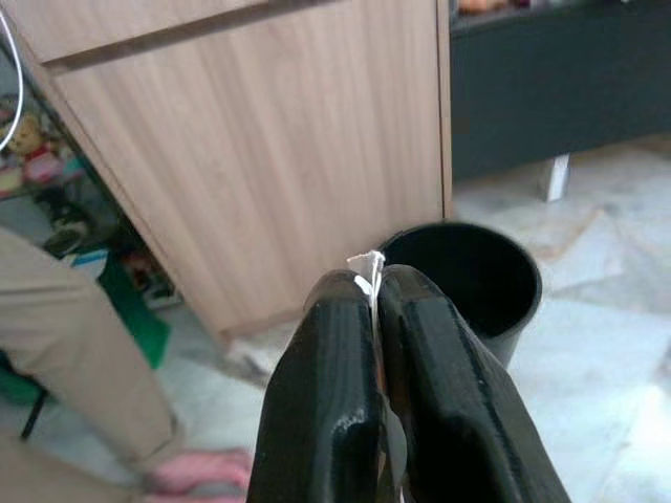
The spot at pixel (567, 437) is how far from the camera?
76.4 centimetres.
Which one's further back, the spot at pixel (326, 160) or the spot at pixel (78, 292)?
The spot at pixel (326, 160).
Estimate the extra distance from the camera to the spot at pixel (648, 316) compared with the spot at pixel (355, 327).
83.4 centimetres.
